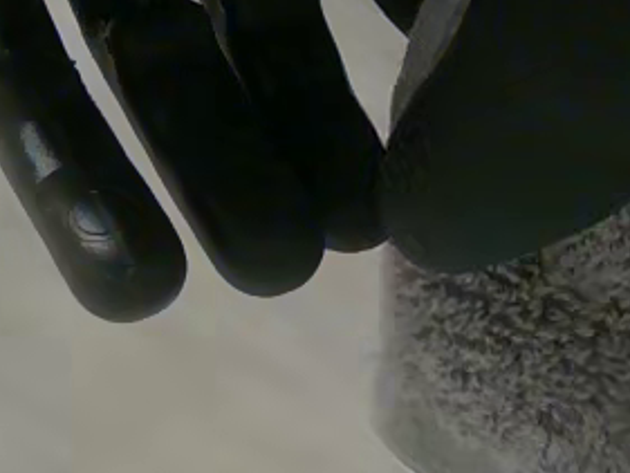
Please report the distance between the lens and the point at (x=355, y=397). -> Somewhere near 60.6cm.
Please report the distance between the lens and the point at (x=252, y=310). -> Somewhere near 59.8cm.
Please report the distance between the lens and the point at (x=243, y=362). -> Somewhere near 59.6cm.
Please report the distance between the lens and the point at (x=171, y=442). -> Somewhere near 58.7cm.
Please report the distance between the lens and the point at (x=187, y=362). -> Somewhere near 59.1cm.
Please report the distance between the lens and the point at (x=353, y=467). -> Somewhere near 60.4cm.
